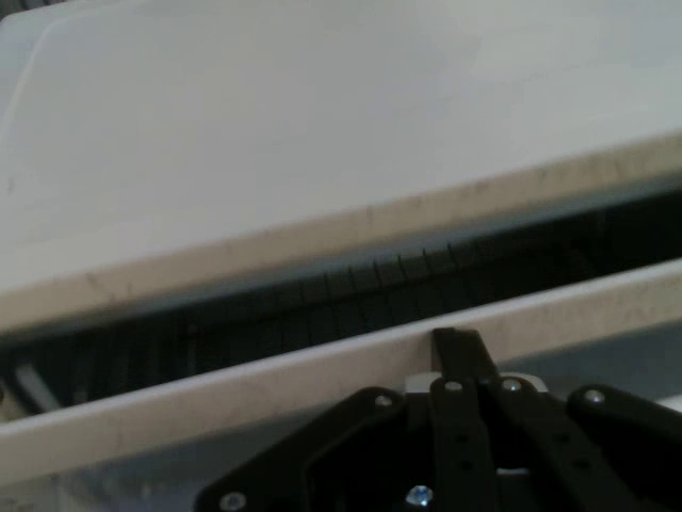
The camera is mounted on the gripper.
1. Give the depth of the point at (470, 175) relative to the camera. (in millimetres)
216 mm
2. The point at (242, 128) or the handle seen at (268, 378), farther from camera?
The point at (242, 128)
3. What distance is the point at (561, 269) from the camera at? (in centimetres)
53.6 cm
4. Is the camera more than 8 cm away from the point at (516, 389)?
Yes
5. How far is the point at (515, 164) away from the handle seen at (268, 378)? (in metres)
0.107 m
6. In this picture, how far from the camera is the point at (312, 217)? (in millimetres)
214 mm
